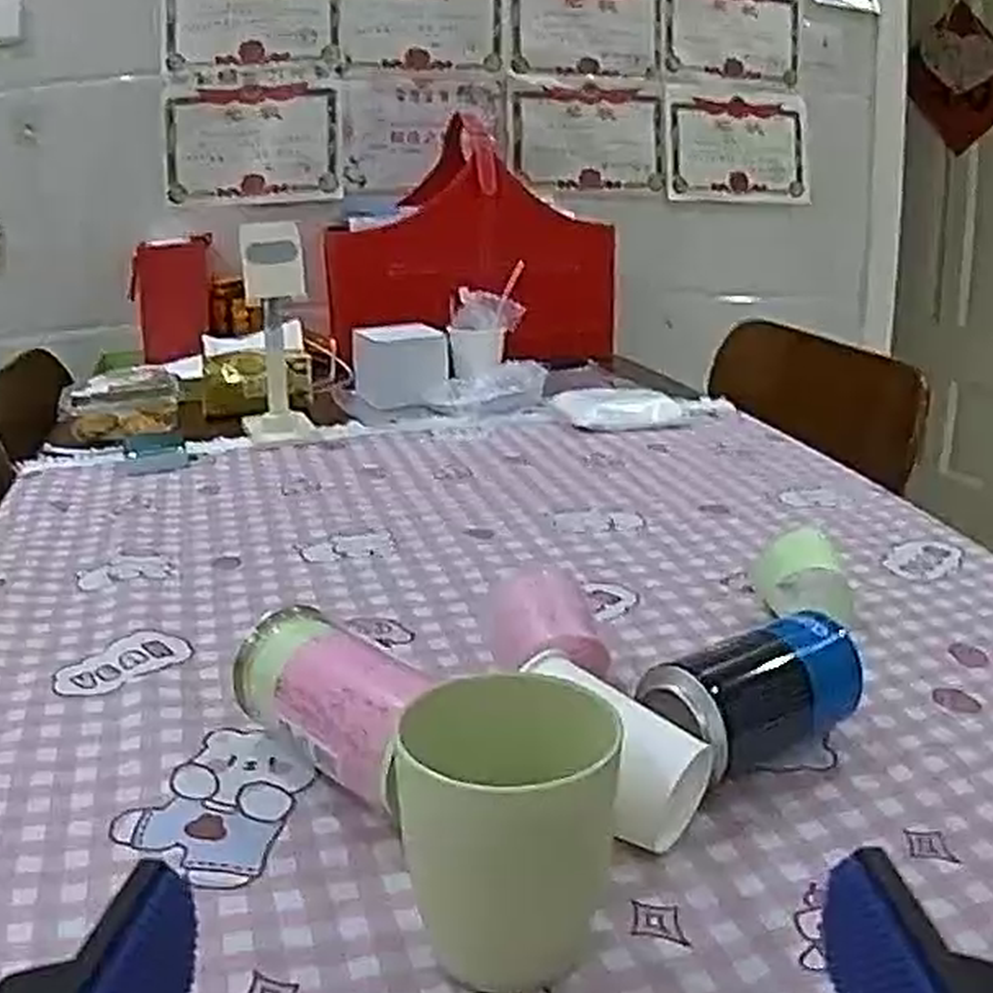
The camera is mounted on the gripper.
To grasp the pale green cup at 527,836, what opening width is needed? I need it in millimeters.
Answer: Maybe 73 mm.
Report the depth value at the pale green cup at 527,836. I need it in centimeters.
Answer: Approximately 32.2 cm.
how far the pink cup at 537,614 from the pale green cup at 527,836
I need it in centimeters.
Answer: I'd say 24.4 cm.
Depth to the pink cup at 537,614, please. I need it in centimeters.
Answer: 55.5 cm from the camera.
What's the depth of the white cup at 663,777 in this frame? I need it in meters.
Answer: Somewhere near 0.422 m.
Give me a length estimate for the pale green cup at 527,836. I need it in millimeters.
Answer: Probably 121 mm.
